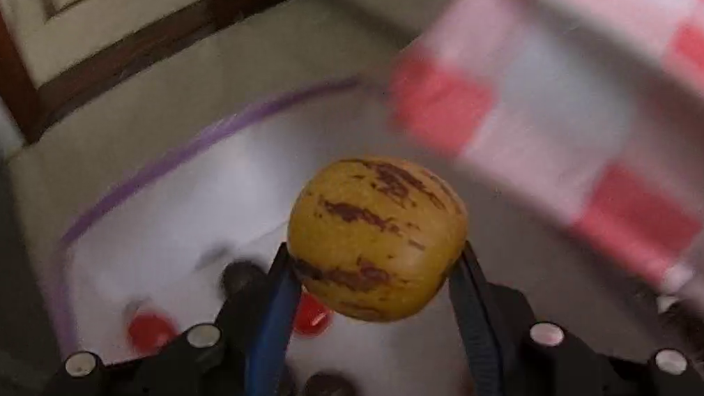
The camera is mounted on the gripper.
Q: Please work out how wide the striped yellow melon is.
A: 40 mm
